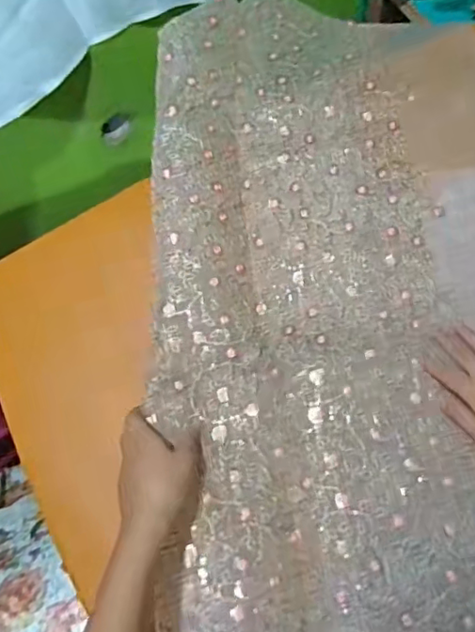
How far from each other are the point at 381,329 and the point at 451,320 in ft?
0.243

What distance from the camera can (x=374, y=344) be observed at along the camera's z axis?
571 millimetres

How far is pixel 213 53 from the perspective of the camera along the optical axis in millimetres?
692

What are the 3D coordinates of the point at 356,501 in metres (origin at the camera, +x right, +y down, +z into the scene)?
(0.116, 0.174, 0.525)

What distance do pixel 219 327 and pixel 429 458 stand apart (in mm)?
249

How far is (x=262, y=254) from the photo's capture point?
634 mm

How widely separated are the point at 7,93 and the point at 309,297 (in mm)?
541

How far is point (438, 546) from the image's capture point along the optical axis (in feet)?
1.684

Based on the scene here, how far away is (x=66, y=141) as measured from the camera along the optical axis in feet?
3.427

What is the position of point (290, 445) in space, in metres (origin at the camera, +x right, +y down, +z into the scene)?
(0.057, 0.128, 0.562)

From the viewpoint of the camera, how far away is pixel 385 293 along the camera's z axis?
596mm

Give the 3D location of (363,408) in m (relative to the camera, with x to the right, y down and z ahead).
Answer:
(0.130, 0.091, 0.550)

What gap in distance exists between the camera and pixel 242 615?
491 millimetres

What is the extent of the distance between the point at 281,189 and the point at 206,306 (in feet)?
0.579

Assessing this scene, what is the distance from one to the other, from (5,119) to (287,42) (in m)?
0.427

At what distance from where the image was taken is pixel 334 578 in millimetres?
516

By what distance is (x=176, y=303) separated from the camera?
589mm

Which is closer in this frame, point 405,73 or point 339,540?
point 339,540

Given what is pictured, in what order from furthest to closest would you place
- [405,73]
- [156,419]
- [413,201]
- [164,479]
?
[405,73] → [413,201] → [156,419] → [164,479]

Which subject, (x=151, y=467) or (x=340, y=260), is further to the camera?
(x=340, y=260)

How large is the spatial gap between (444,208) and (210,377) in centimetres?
32.8

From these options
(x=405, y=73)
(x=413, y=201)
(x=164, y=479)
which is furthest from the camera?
(x=405, y=73)
